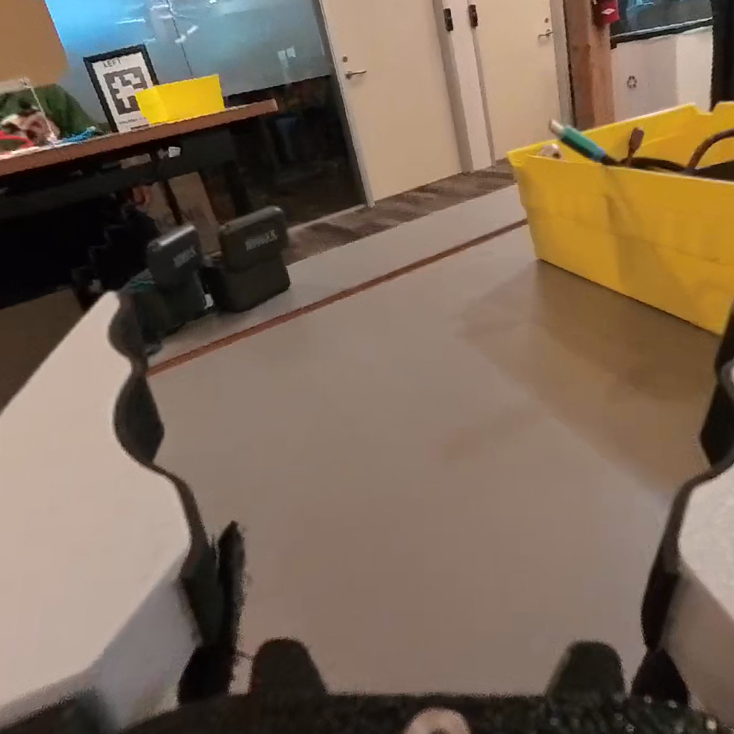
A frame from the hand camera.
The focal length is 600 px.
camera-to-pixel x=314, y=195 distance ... 4269 mm
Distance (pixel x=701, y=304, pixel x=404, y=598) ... 258 mm
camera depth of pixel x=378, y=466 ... 328 mm
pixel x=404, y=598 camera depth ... 245 mm
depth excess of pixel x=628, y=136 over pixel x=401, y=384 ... 132 mm
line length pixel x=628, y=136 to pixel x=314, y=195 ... 3917 mm
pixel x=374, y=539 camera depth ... 279 mm
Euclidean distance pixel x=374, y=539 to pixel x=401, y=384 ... 140 mm
